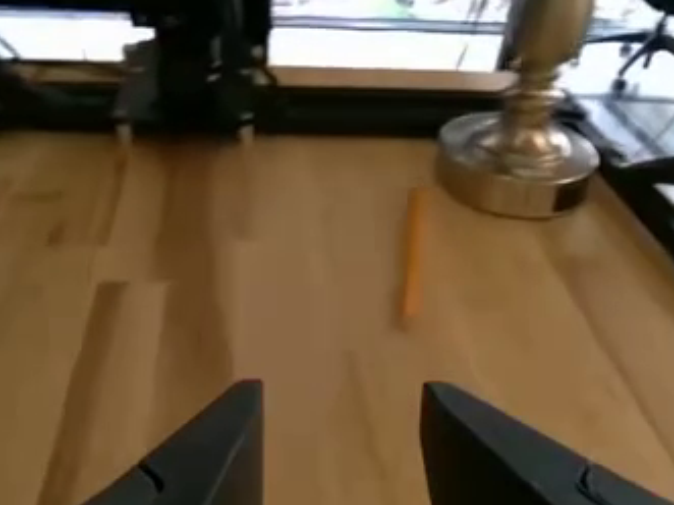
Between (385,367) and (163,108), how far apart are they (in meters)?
0.333

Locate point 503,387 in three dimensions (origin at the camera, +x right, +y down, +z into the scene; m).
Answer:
(0.092, 0.075, 0.369)

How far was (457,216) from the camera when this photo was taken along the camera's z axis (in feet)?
1.685

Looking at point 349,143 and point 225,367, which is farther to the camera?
point 349,143

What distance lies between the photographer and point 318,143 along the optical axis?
0.593m

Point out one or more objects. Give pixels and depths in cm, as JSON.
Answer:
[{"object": "pencil", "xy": [410, 255], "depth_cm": 46.3}]

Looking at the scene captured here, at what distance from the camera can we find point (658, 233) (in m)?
0.517

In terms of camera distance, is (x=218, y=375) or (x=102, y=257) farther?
(x=102, y=257)

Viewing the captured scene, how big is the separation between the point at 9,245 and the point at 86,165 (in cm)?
11.7

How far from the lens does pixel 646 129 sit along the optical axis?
284.9 cm

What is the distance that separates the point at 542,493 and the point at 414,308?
35.1cm

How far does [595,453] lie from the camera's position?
1.108ft

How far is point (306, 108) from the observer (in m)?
0.618

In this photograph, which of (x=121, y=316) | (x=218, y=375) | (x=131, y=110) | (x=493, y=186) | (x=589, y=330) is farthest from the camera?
(x=131, y=110)

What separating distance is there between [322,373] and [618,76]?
3336 mm

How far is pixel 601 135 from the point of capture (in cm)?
62.1

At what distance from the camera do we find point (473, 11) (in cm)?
366.6

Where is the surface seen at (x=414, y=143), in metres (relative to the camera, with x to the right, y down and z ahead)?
(0.069, -0.098, 0.613)
